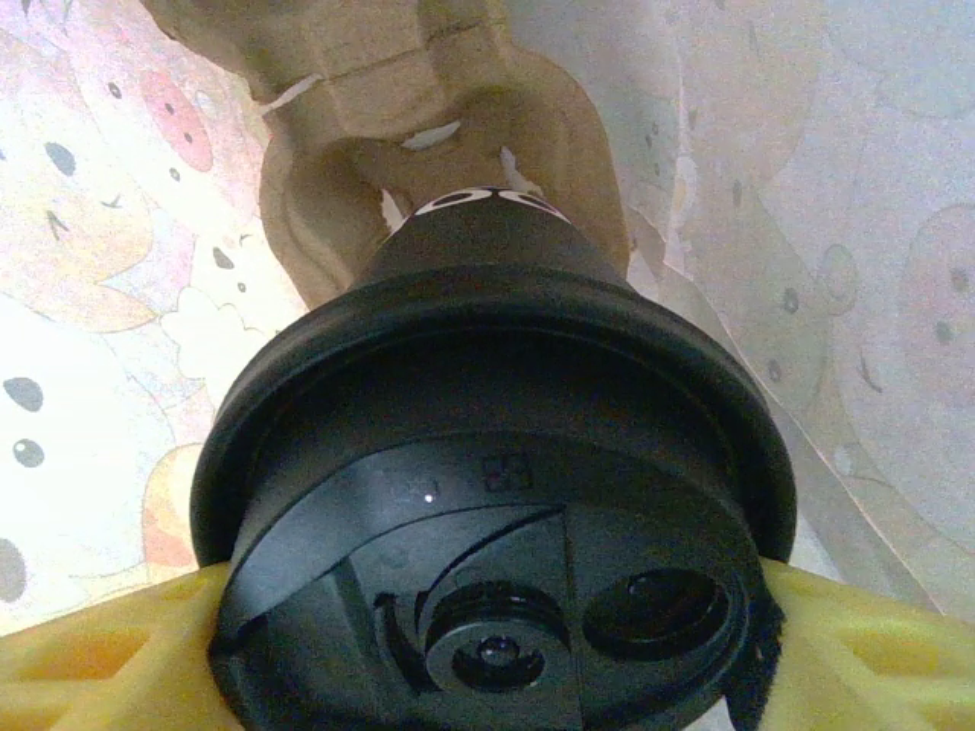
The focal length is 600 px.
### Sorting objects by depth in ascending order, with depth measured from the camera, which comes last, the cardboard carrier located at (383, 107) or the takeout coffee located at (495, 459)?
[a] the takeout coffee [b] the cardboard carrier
b

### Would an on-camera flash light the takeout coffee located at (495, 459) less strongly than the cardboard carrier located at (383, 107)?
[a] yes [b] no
b

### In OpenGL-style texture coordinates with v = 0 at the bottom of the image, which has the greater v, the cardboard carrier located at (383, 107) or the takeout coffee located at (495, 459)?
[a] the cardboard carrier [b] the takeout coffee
a

